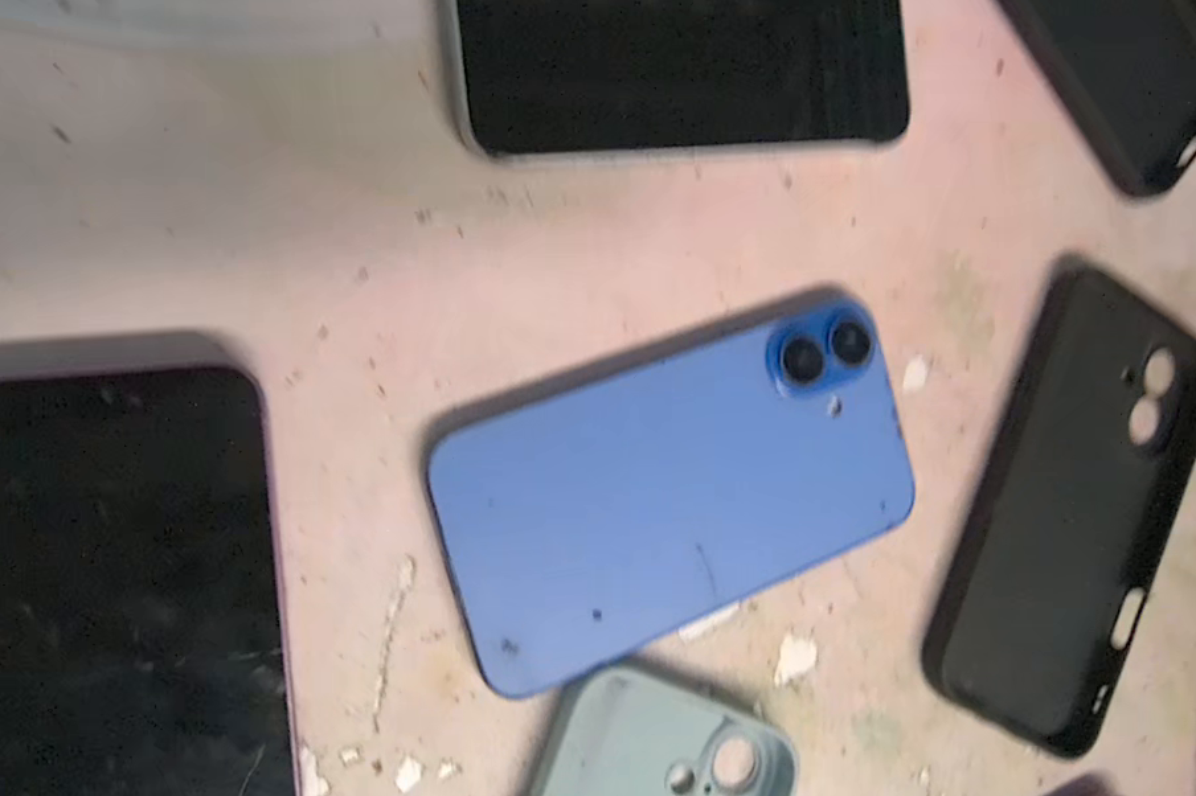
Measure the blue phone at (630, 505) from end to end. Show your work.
Physical size: about 14.7 cm
Endpoints: (450, 570), (896, 411)
Apparent size = sqrt((896 - 450)^2 + (570 - 411)^2) = 473 px
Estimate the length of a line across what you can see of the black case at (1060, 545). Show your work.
Physical size: about 15.2 cm
Endpoints: (998, 723), (1146, 301)
Apparent size = sqrt((1146 - 998)^2 + (723 - 301)^2) = 447 px
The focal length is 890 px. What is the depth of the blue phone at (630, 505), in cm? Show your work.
Depth = focal length * physical size / apparent size = 890 * 14.7 / 473 = 27.7 cm
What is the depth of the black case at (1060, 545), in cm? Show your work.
Depth = focal length * physical size / apparent size = 890 * 15.2 / 447 = 30.3 cm
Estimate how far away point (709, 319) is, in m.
0.272
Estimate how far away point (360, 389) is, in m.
0.235
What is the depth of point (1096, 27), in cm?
31.9
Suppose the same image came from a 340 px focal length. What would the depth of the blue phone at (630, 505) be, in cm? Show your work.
Depth = focal length * physical size / apparent size = 340 * 14.7 / 473 = 10.6 cm
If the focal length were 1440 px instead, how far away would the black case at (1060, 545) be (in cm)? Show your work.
Depth = focal length * physical size / apparent size = 1440 * 15.2 / 447 = 49.0 cm
